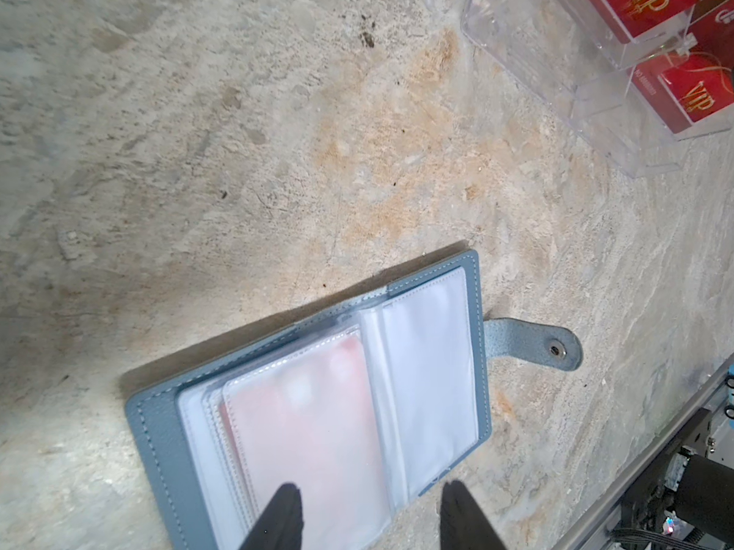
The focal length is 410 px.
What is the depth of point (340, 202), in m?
0.16
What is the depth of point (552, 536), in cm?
31.0
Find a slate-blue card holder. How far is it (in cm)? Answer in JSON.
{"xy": [159, 424], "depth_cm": 12.7}
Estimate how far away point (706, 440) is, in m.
0.47
